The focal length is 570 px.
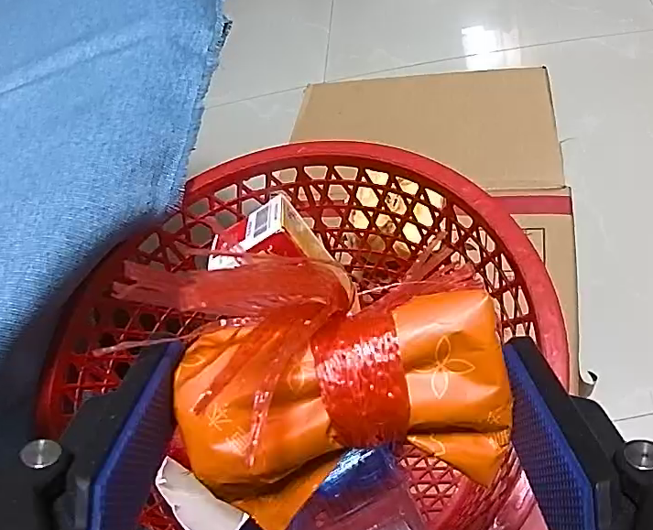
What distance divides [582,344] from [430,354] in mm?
721

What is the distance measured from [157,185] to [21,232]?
74 millimetres

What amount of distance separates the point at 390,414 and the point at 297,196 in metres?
0.212

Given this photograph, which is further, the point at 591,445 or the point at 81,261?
the point at 81,261

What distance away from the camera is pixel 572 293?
13.47 inches

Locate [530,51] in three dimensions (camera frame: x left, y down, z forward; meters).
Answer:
(-0.436, -0.443, 1.078)

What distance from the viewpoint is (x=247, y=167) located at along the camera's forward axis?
0.290m

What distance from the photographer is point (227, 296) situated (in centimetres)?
11.5

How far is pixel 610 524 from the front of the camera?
2.58 inches

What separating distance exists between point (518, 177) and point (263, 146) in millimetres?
835

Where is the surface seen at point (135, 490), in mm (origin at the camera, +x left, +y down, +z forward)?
(31, 38, 84)

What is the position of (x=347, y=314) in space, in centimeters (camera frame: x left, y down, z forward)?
(-0.4, 1.0, 11.2)

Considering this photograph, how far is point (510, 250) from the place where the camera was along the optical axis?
21.9 cm

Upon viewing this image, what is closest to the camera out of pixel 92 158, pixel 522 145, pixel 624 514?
pixel 624 514

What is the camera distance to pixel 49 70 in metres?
0.343

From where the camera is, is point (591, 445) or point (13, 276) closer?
point (591, 445)

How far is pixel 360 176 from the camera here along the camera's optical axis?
0.280 metres

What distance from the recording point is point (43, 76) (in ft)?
1.117

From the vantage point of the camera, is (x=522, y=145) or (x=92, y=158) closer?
(x=92, y=158)

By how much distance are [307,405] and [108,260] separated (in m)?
0.204

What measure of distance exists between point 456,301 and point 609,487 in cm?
4.8

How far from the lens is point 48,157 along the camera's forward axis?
276mm

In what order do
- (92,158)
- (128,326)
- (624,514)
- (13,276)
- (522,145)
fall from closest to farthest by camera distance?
(624,514) < (13,276) < (92,158) < (128,326) < (522,145)
